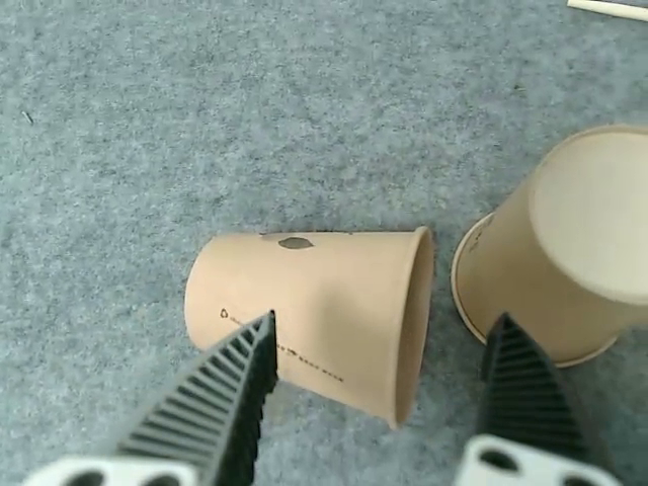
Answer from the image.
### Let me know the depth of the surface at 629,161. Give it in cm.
12

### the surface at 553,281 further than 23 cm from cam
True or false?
false

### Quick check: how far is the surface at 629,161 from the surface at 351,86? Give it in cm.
14

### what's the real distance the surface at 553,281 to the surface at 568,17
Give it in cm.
16

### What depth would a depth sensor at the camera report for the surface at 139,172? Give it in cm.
24

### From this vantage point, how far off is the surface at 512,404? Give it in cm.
9

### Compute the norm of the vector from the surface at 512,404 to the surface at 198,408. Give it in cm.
6

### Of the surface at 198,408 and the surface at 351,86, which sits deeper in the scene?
surface at 351,86

